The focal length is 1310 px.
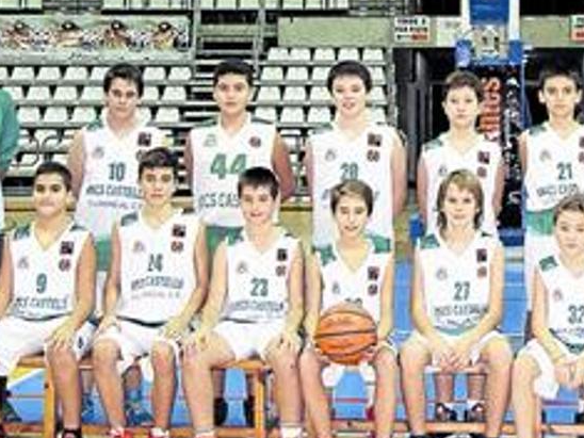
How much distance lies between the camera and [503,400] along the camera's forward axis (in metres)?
5.03

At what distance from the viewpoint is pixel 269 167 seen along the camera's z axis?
5.82 meters

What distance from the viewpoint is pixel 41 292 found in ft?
18.2

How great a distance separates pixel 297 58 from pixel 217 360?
1565cm

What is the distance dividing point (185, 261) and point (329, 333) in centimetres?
80

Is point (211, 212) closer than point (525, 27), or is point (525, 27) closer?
point (211, 212)

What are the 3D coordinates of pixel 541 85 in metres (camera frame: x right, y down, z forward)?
(1.07, -0.57, 5.61)

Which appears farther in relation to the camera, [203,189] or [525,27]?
[525,27]

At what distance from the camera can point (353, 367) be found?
16.7ft

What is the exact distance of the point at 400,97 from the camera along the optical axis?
70.4 ft

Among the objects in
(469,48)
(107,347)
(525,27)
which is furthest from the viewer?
(525,27)

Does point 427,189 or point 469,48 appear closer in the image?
point 427,189

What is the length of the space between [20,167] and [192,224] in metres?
14.2

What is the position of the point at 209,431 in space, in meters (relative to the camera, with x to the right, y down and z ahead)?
(-0.32, 0.83, 5.17)

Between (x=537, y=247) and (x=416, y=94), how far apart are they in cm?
1595

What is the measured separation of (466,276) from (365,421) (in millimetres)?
730

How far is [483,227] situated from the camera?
18.5ft

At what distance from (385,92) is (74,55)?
4939 mm

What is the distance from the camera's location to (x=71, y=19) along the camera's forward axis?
20.6 meters

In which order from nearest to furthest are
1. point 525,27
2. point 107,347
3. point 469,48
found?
point 107,347 → point 469,48 → point 525,27

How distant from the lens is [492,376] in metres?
5.05

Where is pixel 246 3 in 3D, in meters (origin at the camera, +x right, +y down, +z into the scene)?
(-0.74, -3.51, 21.38)

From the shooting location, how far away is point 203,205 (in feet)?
19.5
